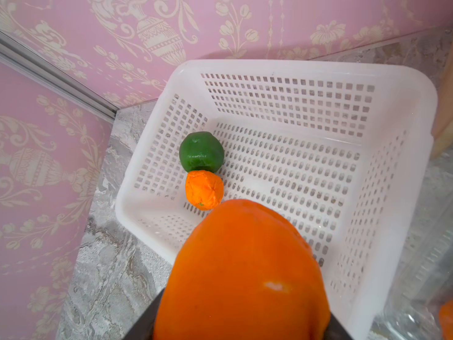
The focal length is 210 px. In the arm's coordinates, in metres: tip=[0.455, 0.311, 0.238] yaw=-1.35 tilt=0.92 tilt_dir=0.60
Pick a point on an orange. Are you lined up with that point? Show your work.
Orange: pixel (242, 281)
Where the gripper would land if it went straight down: (234, 299)
Gap right in the image ≈ 0.015 m
Gap up in the image ≈ 0.009 m
Image right, in the arm's axes = (cos(yaw), sin(yaw)) = (cos(-1.35), sin(-1.35)) = (0.219, -0.976)
Image up, in the arm's axes = (-sin(yaw), cos(yaw)) = (0.976, 0.219)
Move = gap right * image right + gap up * image up = 0.015 * (0.219, -0.976) + 0.009 * (0.976, 0.219) = (0.012, -0.013) m
New position = tip + move = (0.455, 0.311) + (0.012, -0.013) = (0.467, 0.298) m
Distance to move = sqrt(0.012^2 + (-0.013)^2) = 0.018 m
Lined up (within 0.02 m)? 0.018 < 0.02, so yes
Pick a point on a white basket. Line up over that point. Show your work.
White basket: pixel (290, 67)
Where the gripper would land if it went straight down: (234, 299)
Gap right in the image ≈ 0.023 m
Gap up in the image ≈ 0.226 m
Image right, in the arm's axes = (cos(yaw), sin(yaw)) = (cos(-1.35), sin(-1.35)) = (0.219, -0.976)
Image up, in the arm's axes = (-sin(yaw), cos(yaw)) = (0.976, 0.219)
Move = gap right * image right + gap up * image up = 0.023 * (0.219, -0.976) + 0.226 * (0.976, 0.219) = (0.226, 0.027) m
New position = tip + move = (0.455, 0.311) + (0.226, 0.027) = (0.681, 0.338) m
Distance to move = sqrt(0.226^2 + 0.027^2) = 0.228 m
Already lined up (within 0.02 m)? 0.228 >= 0.02, so no
